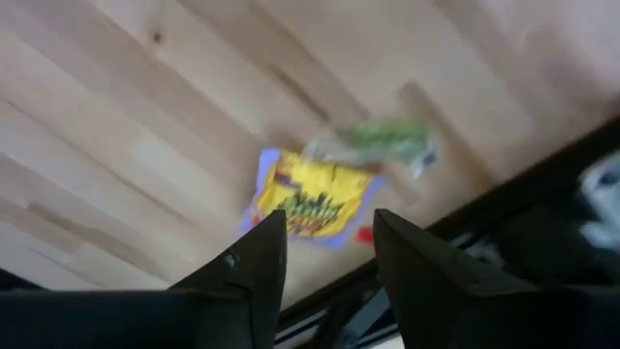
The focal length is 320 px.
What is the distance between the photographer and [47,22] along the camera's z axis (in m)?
0.162

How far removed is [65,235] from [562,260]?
0.341m

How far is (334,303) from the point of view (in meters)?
0.248

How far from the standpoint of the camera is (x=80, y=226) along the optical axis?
0.248 m

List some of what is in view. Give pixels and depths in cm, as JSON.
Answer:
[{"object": "yellow candy packet", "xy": [314, 198], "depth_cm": 18.9}]

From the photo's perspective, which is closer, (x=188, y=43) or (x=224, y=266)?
(x=224, y=266)

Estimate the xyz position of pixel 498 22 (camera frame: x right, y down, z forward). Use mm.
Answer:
(89, -70, 147)

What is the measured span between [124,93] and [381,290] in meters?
0.209

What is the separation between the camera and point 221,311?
1.68 inches

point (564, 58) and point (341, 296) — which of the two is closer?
point (564, 58)

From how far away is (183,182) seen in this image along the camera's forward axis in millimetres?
215

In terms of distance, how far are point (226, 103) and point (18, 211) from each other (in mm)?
201

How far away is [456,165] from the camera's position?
0.191 meters

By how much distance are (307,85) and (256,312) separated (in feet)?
0.435

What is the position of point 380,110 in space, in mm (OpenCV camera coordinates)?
(40, -35, 176)

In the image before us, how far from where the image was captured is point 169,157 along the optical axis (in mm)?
205

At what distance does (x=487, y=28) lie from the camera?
0.148 meters

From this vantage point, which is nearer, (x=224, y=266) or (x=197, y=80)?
(x=224, y=266)
